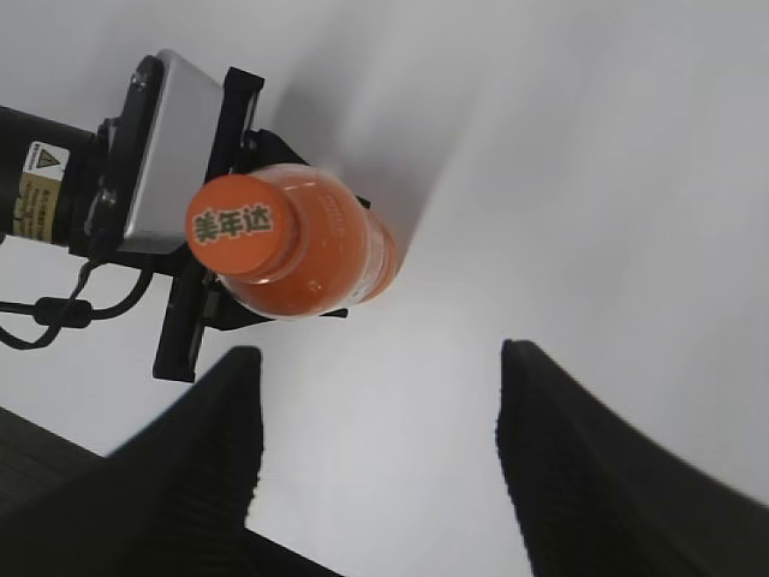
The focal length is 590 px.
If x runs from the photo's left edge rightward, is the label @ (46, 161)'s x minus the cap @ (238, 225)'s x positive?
No.
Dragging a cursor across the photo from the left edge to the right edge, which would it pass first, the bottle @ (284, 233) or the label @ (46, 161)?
The label.
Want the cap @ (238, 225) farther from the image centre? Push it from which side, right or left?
Right.
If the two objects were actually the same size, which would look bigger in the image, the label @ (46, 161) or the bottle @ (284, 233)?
The bottle.
